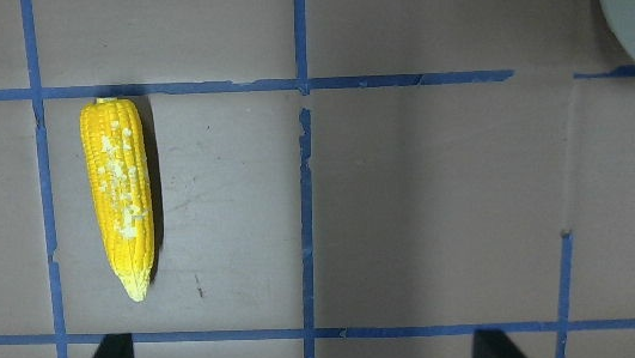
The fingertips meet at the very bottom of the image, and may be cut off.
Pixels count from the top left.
Q1. fingers to the corn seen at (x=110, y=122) how far
Measure in centimeters.
A1. 32.8 centimeters

